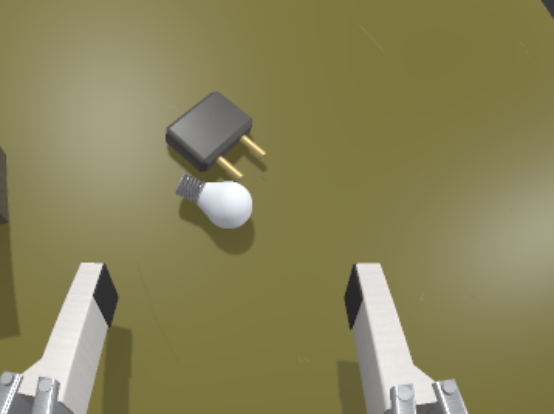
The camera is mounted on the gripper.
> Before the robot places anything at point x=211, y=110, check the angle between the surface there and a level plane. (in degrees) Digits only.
0
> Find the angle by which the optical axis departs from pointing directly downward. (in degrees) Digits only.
27
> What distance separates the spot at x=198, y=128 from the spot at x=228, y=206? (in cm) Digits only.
4.9
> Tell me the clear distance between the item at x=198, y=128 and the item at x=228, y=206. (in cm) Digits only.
0.6
